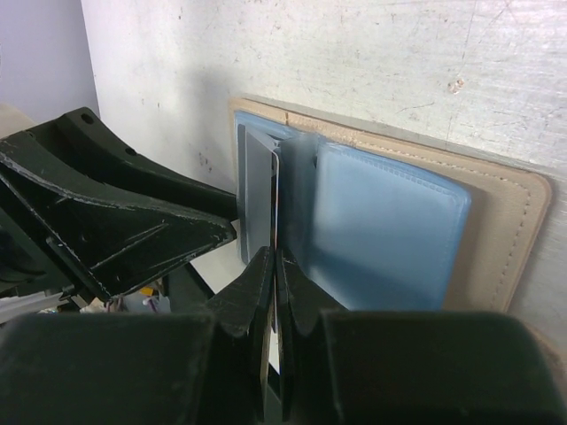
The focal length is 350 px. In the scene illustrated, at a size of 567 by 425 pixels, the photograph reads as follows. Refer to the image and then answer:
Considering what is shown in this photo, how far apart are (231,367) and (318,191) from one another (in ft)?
0.33

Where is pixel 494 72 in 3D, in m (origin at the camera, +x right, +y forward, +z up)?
(0.055, 0.089, 0.036)

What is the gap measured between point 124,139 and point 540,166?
48.8 cm

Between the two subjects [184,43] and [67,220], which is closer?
[67,220]

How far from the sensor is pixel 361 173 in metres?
0.12

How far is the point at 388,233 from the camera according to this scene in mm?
117

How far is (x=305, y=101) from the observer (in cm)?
15.3

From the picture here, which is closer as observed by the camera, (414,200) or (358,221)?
(414,200)

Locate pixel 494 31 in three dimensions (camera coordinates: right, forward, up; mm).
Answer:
(54, 87, 46)

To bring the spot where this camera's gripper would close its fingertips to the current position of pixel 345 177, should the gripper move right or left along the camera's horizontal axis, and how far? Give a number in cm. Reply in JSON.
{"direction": "right", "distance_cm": 2.6}

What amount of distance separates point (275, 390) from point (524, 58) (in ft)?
0.80

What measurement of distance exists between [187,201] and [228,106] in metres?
0.06

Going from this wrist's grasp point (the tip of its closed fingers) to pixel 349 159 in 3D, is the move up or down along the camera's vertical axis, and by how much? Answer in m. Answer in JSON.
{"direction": "up", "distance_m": 0.037}

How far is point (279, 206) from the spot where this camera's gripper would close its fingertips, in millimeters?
24

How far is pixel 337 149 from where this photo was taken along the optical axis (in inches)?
5.15

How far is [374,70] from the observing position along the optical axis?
0.393 ft

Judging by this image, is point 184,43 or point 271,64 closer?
point 271,64

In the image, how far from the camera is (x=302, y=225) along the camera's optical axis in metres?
0.15

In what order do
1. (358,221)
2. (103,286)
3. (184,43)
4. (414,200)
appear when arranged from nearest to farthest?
(414,200) → (358,221) → (103,286) → (184,43)

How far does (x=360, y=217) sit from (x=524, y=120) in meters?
0.06

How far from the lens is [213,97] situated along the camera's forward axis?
0.23m

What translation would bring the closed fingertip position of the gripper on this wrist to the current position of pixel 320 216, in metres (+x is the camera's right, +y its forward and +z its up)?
(0.019, -0.006, 0.017)

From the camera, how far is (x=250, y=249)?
0.650ft

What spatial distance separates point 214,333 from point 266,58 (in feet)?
0.52

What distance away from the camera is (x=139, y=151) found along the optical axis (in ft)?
1.38

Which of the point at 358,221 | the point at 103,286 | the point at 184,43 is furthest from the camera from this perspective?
the point at 184,43

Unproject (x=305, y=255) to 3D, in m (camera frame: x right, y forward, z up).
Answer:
(0.011, 0.160, -0.020)
